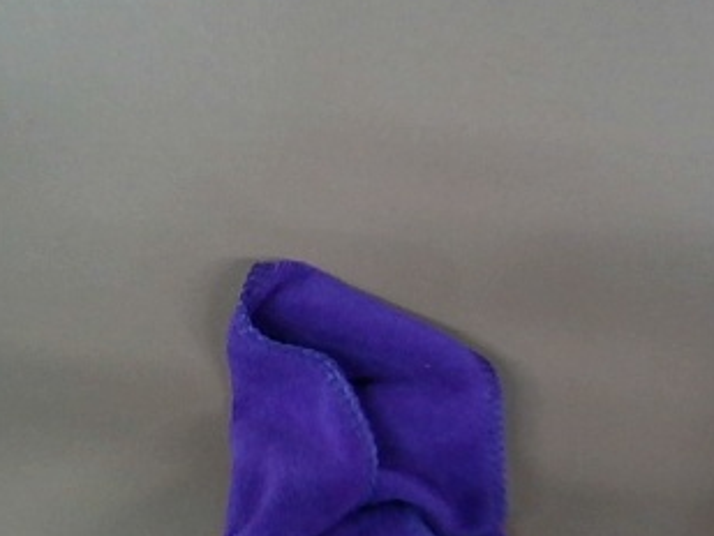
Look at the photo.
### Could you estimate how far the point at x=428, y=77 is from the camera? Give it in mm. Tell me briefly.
It's 285 mm away.

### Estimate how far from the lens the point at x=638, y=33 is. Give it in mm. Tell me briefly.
278 mm, roughly.

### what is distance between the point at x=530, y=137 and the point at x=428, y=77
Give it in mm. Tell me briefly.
~37 mm

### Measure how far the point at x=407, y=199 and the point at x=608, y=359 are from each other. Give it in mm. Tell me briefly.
That's roughly 88 mm.

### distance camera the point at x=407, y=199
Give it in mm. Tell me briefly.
Looks like 294 mm.

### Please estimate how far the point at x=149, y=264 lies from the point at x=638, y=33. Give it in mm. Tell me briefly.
About 174 mm, straight-line.

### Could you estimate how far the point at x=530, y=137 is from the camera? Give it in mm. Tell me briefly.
Its depth is about 287 mm.

